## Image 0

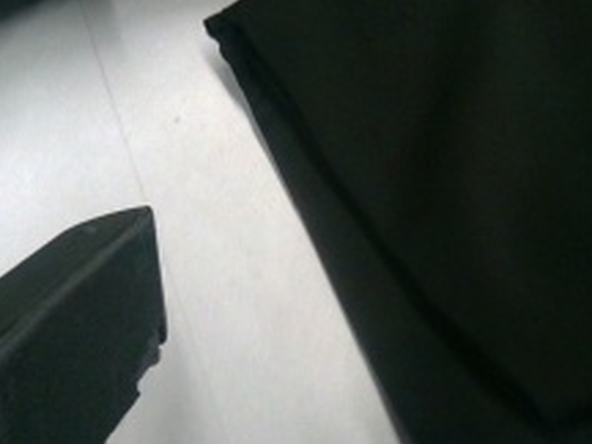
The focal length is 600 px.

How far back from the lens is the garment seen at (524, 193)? 0.123 meters
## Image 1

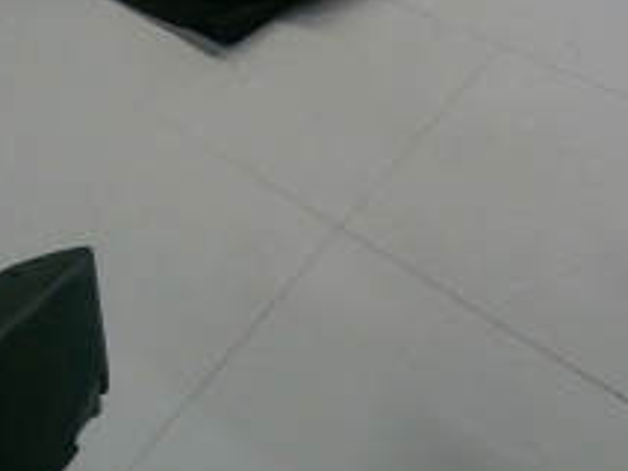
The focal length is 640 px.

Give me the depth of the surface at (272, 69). 0.231 meters
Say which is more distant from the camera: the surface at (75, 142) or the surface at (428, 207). the surface at (75, 142)
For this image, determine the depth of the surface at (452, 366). 0.163 meters
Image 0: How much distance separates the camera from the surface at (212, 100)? 0.180 meters
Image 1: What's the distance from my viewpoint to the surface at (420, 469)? 0.150 meters
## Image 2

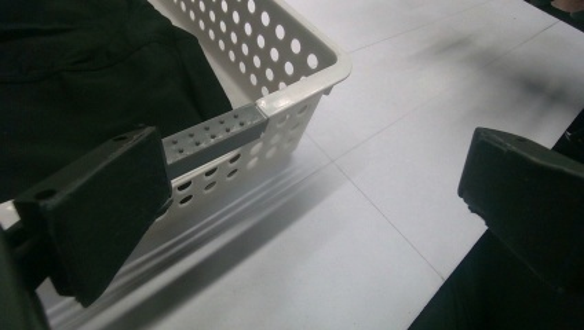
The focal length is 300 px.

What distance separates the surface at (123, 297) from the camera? 0.144 meters
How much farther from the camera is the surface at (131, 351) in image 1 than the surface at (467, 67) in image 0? 0.037 meters
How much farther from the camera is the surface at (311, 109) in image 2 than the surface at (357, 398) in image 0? 0.043 meters
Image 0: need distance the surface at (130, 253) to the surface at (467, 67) 0.095 meters
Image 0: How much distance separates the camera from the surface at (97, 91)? 0.192 meters
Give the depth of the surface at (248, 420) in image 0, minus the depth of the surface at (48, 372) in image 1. 0.056 meters
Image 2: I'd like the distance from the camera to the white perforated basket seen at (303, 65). 0.174 meters
